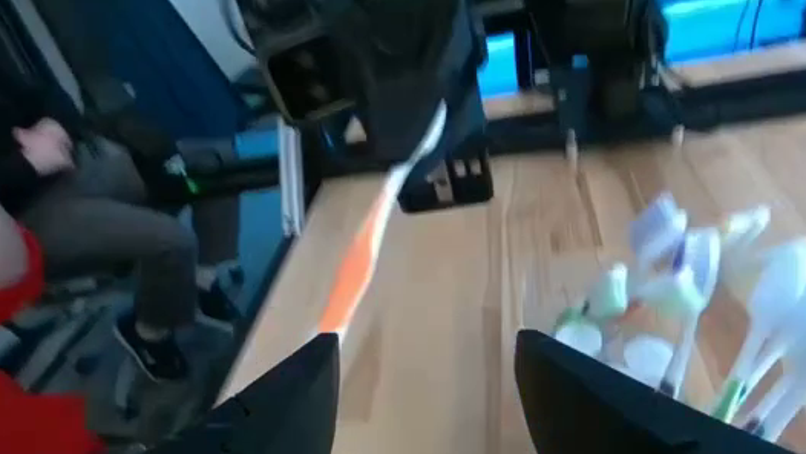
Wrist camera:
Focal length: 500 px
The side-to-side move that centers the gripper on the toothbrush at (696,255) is 11.0 cm to the right.
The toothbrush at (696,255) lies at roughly 19.3 cm from the camera.
